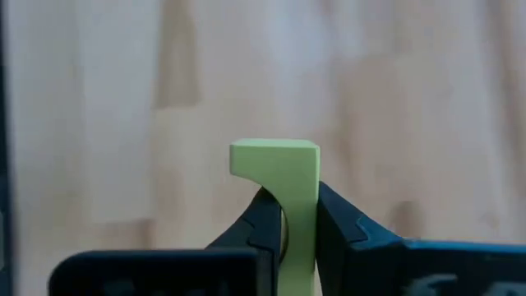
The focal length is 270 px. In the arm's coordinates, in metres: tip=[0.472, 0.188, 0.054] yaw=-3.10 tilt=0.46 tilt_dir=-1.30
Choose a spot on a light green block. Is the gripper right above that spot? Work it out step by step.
Light green block: pixel (275, 160)
Where the gripper would land: (295, 187)
Error right in the picture ≈ -0.005 m
Error up in the picture ≈ 0.012 m
Picture right, in the arm's axes = (cos(yaw), sin(yaw)) = (cos(-3.10), sin(-3.10)) = (-0.999, -0.042)
Picture up, in the arm's axes = (-sin(yaw), cos(yaw)) = (0.042, -0.999)
Move = error right * picture right + error up * picture up = -0.005 * (-0.999, -0.042) + 0.012 * (0.042, -0.999) = (0.005, -0.012) m
Target = tip + move = (0.472, 0.188) + (0.005, -0.012) = (0.477, 0.176) m
Distance to move = sqrt(0.005^2 + (-0.012)^2) = 0.013 m
Lined up (within 0.02 m)? 0.013 < 0.02, so yes
